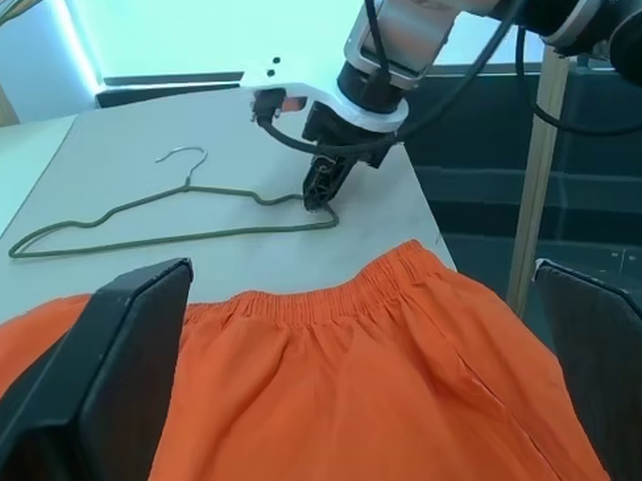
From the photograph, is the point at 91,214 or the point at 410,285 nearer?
the point at 410,285

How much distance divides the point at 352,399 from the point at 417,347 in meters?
0.050

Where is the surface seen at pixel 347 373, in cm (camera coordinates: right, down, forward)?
(1.5, 7.6, 29.4)

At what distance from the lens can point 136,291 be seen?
0.079 meters

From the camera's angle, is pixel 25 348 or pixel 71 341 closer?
pixel 71 341

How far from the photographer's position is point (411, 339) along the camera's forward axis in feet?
1.004

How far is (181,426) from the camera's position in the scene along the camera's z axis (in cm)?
27.0

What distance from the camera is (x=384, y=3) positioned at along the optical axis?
336 mm

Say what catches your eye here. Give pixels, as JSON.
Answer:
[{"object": "wire hanger", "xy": [158, 215]}]

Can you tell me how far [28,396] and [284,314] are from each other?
11.14 inches

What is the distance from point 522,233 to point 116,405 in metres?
0.739

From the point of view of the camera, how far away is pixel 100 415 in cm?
6.2

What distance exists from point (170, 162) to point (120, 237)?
0.440ft

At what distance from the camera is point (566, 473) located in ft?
0.778

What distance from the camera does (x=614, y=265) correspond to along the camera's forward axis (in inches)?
43.51

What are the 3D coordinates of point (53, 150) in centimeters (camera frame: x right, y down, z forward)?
(-34.0, -11.4, 64.9)

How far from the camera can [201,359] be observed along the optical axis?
12.07 inches
